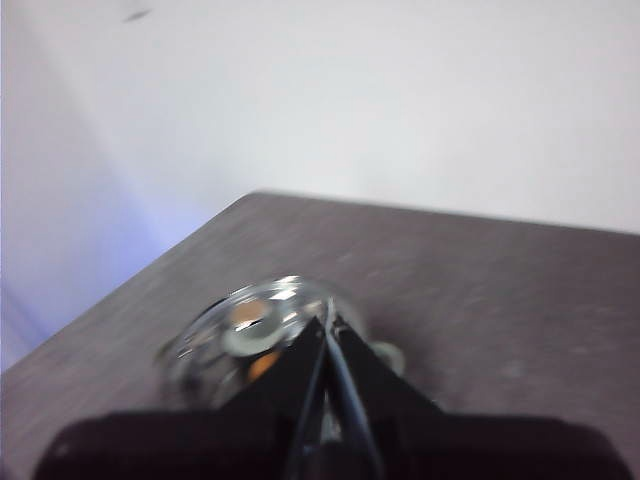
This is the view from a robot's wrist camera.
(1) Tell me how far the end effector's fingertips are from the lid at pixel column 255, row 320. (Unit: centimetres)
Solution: 34.7 centimetres.
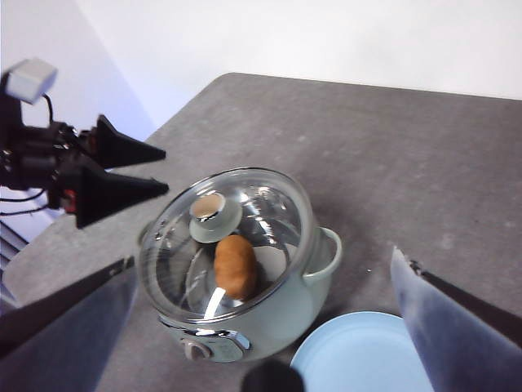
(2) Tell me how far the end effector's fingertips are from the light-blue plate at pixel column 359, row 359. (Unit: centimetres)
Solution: 38.2 centimetres.
